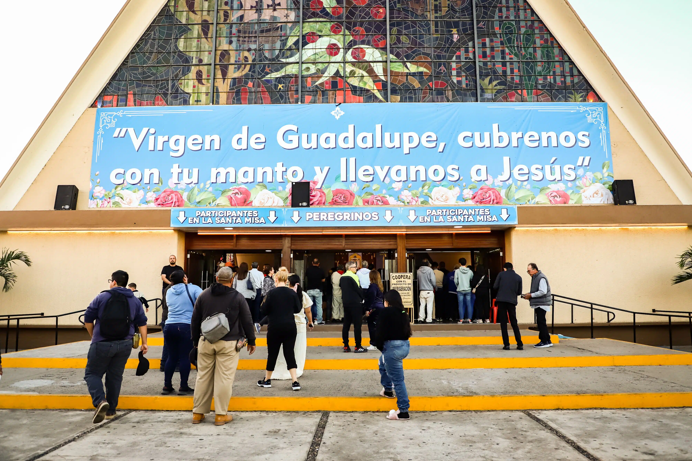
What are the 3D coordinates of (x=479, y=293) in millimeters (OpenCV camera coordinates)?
(4060, 1922, 14712)

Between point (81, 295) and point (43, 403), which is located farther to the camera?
point (81, 295)

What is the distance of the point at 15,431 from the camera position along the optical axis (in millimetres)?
5547

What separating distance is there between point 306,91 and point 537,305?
9.65 m

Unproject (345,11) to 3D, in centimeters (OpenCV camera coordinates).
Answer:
(-2, -723, 1608)

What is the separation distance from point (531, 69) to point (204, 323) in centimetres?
1397

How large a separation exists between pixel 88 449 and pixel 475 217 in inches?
455

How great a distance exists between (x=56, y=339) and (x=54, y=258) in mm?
3383

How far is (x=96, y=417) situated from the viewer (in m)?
5.80

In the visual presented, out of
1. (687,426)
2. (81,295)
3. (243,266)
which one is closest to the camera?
(687,426)

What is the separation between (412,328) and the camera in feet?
47.6

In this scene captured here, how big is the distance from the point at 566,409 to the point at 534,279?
4.26 meters

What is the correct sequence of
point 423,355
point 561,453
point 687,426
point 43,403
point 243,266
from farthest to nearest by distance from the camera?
point 243,266, point 423,355, point 43,403, point 687,426, point 561,453

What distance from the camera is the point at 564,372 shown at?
8303mm

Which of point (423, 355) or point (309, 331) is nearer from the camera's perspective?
point (423, 355)

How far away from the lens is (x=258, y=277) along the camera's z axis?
41.5ft

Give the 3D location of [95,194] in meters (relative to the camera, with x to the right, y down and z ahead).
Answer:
(-7.75, -1.12, 15.00)

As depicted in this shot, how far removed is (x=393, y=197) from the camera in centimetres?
1462

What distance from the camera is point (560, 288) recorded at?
46.9 feet

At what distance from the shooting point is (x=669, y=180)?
14.8 m

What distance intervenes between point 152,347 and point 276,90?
342 inches

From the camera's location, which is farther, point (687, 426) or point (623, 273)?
point (623, 273)

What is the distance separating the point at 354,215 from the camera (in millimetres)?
14229
